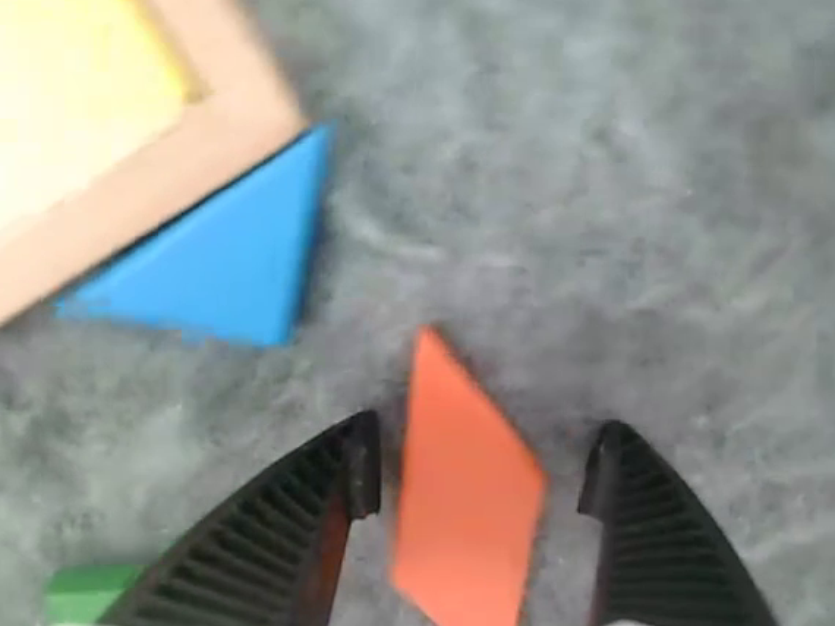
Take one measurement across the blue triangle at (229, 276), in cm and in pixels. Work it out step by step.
True span ≈ 2.4 cm
Opposite edges: (187, 211), (274, 344)
Apparent span = √((274 - 187)² + (344 - 211)²) = 159 px
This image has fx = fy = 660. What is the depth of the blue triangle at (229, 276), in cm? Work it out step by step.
Depth = focal length × true span / apparent span = 660 × 2.4 / 159 = 10.0 cm
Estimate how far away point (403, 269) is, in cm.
11.0
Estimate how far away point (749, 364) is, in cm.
12.2
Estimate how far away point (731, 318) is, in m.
0.12
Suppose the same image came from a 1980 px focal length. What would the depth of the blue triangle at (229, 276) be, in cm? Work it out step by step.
Depth = focal length × true span / apparent span = 1980 × 2.4 / 159 = 29.9 cm
